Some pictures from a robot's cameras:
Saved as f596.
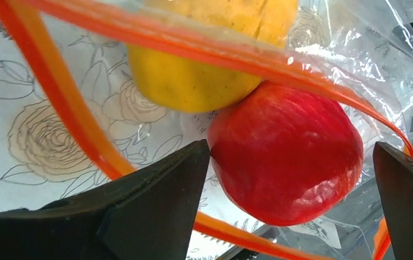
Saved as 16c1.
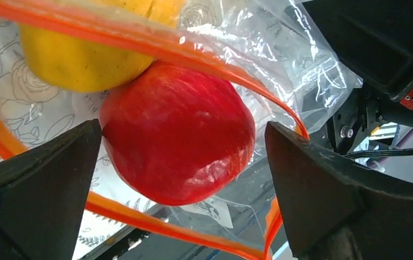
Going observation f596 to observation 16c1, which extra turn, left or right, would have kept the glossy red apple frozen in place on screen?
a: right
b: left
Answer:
b
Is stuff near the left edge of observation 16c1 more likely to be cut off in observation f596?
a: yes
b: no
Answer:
b
